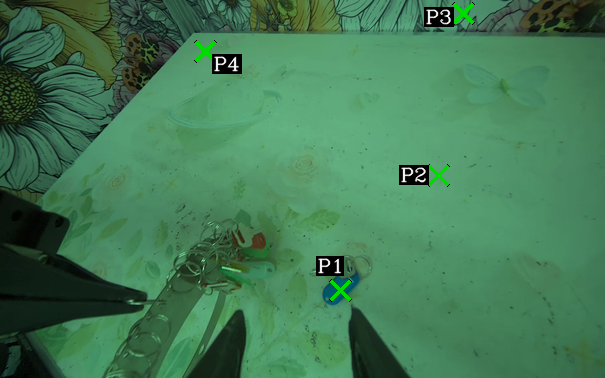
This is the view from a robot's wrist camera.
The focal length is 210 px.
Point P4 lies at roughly 22.7 inches from the camera.
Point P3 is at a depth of 15.1 inches.
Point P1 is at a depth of 9.3 inches.
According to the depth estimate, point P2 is 10.9 inches from the camera.
